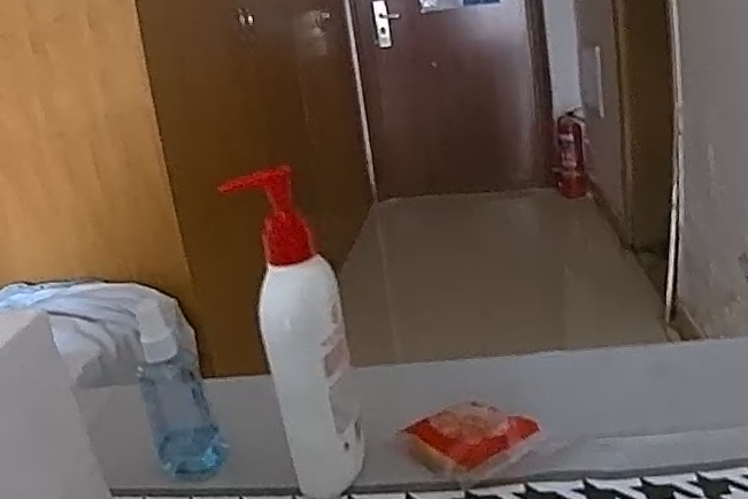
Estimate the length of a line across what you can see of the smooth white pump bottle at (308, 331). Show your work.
Physical size ~ 5.0 cm
Edges: (261, 344), (344, 323)
Size in pixels = sqrt((344 - 261)**2 + (344 - 323)**2) = 86 px
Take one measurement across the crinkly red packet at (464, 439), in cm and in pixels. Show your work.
Physical size ~ 8.3 cm
Edges: (410, 450), (538, 425)
Size in pixels = sqrt((538 - 410)**2 + (450 - 425)**2) = 130 px
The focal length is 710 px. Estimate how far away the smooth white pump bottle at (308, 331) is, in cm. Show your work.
Depth = focal length * physical size / size in pixels = 710 * 5.0 / 86 = 41.3 cm
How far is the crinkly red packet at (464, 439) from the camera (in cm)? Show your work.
Depth = focal length * physical size / size in pixels = 710 * 8.3 / 130 = 45.3 cm
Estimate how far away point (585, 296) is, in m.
2.454
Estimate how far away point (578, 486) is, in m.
0.406
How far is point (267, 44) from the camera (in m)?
2.114
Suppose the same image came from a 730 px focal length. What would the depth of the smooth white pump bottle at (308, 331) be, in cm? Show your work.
Depth = focal length * physical size / size in pixels = 730 * 5.0 / 86 = 42.4 cm
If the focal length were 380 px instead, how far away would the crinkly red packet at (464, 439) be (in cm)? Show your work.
Depth = focal length * physical size / size in pixels = 380 * 8.3 / 130 = 24.3 cm
